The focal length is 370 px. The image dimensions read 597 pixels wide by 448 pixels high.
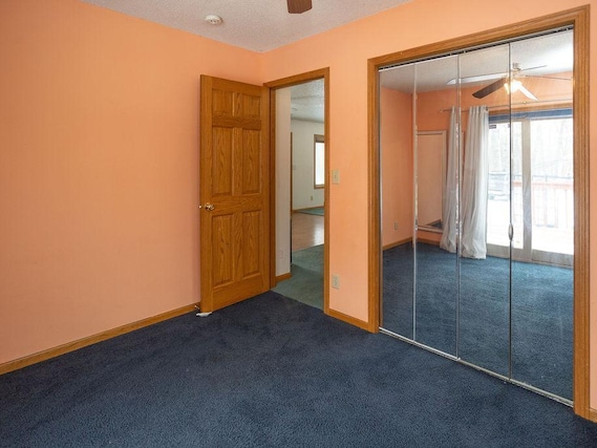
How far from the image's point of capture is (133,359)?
258 cm

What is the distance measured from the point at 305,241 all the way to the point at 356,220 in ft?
11.5

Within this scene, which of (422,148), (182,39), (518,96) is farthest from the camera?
(182,39)

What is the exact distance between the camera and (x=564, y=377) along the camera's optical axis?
2.10 metres

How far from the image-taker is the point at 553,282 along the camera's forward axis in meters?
2.12

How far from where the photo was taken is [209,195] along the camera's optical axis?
3.26 meters

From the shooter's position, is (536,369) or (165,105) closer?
(536,369)

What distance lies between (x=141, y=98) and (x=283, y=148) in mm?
1606

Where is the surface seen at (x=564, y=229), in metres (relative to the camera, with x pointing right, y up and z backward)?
(1.48, -0.03, -2.02)

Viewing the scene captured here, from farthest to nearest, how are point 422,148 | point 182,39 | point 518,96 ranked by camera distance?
point 182,39
point 422,148
point 518,96

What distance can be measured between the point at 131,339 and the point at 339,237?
186 centimetres

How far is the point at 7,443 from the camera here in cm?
180

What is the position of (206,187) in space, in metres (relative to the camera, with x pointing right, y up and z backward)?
(-0.81, 0.32, -3.23)

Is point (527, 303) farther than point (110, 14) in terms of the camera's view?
No

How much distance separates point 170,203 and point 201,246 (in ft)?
1.53

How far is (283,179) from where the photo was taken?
415 centimetres

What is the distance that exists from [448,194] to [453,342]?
1066 millimetres

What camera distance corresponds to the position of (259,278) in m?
3.81

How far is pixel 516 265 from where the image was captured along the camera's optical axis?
7.38 feet

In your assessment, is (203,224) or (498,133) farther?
(203,224)

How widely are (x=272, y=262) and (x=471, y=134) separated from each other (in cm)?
235

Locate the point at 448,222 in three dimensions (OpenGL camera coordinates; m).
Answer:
(1.07, 0.01, -2.60)

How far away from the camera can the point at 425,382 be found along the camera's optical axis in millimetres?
2265
